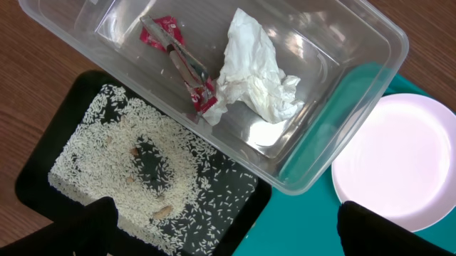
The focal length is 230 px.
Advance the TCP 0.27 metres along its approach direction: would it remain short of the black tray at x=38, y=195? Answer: No.
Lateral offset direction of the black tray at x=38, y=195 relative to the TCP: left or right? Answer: Left.
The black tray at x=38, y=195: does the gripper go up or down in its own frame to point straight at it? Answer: Down.
